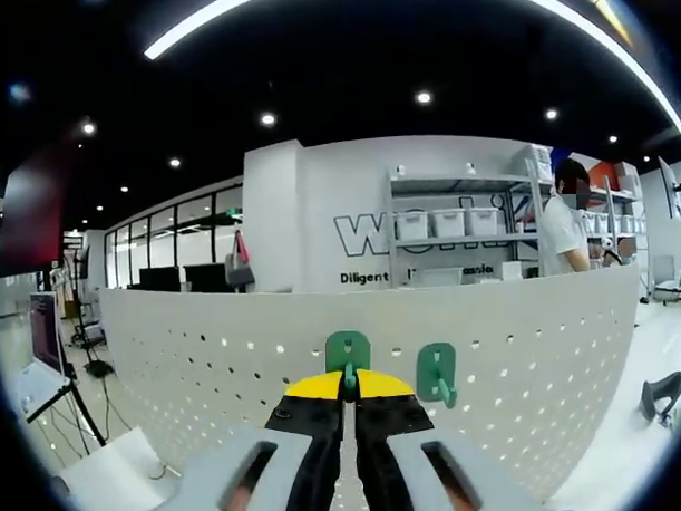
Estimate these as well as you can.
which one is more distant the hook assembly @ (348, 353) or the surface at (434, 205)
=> Between the hook assembly @ (348, 353) and the surface at (434, 205), the object deeper in the scene is the surface at (434, 205).
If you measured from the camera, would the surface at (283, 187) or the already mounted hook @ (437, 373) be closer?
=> Comparing the surface at (283, 187) with the already mounted hook @ (437, 373), the nearer to the camera is the already mounted hook @ (437, 373).
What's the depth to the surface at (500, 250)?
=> The distance between the lens and the surface at (500, 250) is 216 cm.
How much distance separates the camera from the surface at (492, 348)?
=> The surface at (492, 348) sits 12 cm from the camera.
